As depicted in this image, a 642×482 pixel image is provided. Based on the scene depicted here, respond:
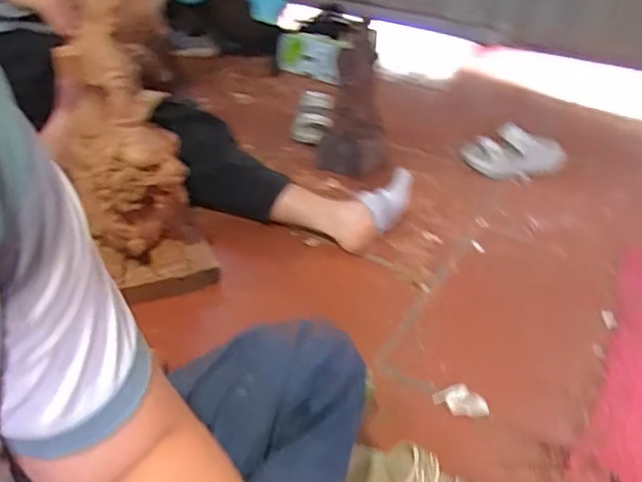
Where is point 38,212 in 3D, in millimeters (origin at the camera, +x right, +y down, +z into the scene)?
(-113, -11, 231)

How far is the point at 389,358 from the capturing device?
2.971ft

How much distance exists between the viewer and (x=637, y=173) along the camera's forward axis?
1465 millimetres

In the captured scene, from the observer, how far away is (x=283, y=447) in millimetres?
483

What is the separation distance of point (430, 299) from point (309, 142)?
64.7cm

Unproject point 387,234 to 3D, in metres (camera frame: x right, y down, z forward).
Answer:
(0.136, -0.014, 1.188)

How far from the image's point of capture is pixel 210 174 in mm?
1145

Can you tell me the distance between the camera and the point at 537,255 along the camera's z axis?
120.2 cm

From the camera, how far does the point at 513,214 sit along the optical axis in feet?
4.289

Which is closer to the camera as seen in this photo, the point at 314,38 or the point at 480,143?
the point at 480,143

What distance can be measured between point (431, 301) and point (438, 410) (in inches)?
9.62

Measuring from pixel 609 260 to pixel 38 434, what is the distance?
1207 mm

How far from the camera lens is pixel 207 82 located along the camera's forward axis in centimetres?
182.8

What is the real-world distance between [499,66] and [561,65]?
230mm

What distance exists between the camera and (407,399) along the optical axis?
83.4 cm

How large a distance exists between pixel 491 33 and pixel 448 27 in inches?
6.88

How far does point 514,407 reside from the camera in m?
0.812

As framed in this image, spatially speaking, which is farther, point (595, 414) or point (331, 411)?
point (595, 414)

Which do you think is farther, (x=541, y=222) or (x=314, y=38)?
(x=314, y=38)

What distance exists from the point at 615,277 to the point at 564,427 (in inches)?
20.56

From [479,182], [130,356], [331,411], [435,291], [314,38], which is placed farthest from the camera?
[314,38]

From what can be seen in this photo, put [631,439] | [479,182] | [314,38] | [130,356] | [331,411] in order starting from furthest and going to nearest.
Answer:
[314,38] > [479,182] > [631,439] > [331,411] > [130,356]

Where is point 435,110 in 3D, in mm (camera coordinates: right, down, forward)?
(404, -461, 2050)
